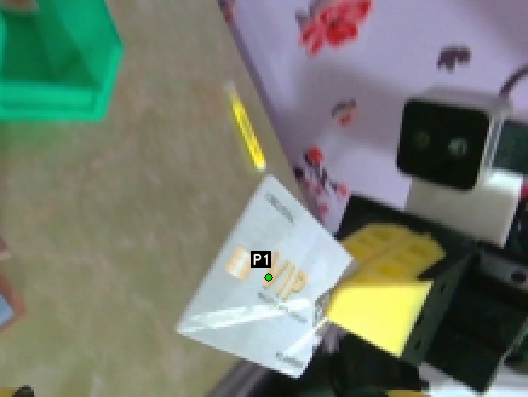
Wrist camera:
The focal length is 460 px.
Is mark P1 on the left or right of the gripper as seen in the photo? right
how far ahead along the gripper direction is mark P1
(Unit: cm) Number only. 5.7
